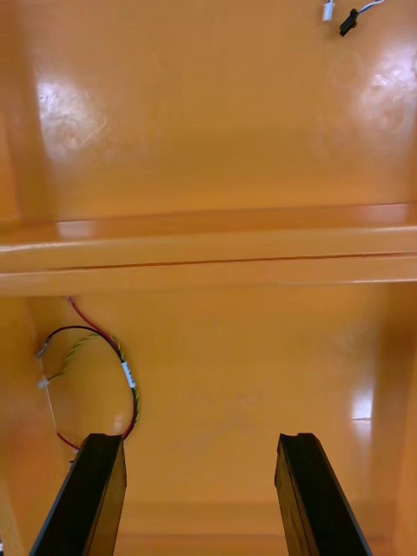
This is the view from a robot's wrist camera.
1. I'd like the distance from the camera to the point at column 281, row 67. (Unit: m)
Roughly 0.213 m.
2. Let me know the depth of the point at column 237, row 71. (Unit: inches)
It's roughly 8.4 in from the lens.
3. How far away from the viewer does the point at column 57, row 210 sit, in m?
About 0.246 m.
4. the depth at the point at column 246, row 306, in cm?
I'd estimate 26.1 cm.
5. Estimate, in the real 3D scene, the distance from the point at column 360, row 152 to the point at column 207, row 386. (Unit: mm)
My estimate is 207 mm.
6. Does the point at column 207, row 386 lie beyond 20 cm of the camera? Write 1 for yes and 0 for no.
1
